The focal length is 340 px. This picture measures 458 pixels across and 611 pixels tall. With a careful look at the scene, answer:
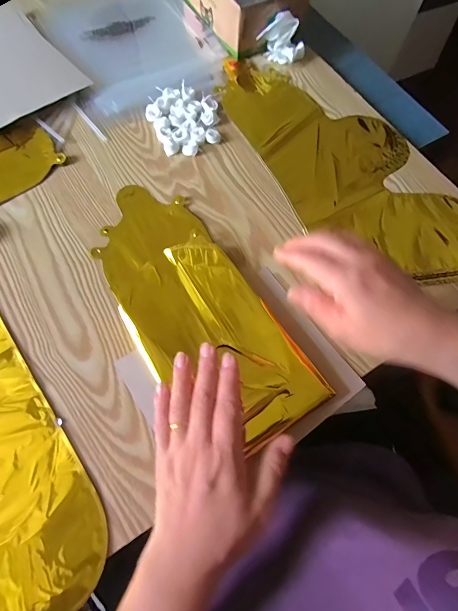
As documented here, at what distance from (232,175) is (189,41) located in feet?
0.89

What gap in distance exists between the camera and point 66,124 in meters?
0.45

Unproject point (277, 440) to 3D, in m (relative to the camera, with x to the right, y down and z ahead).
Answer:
(0.038, 0.105, 0.265)

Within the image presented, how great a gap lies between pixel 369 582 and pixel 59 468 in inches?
10.01

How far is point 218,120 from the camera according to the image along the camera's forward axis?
468 millimetres

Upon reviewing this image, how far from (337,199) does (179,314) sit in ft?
0.81

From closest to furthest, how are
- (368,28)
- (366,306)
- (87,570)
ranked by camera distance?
1. (366,306)
2. (87,570)
3. (368,28)

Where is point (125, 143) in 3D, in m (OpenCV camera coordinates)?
(-0.138, -0.216, 0.450)

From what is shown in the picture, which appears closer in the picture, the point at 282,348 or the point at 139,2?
the point at 282,348

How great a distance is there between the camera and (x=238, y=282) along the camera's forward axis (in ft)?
1.19

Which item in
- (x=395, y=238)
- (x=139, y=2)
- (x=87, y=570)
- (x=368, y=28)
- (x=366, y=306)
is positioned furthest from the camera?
(x=368, y=28)

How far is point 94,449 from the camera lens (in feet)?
1.03

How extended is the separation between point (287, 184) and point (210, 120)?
14.1 cm

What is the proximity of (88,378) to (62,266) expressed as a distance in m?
0.13

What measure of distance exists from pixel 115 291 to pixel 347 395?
26.0 cm

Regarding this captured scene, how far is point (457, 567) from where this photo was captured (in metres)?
0.19

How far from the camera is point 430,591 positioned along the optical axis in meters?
0.18

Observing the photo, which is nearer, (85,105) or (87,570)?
(87,570)

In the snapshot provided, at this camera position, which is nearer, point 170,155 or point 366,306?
point 366,306

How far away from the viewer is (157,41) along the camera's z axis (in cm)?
52.6

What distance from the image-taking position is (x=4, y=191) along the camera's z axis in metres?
0.41

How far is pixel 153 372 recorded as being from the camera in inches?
13.06

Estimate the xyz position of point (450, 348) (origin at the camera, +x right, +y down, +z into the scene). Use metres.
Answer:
(0.159, 0.031, 0.239)
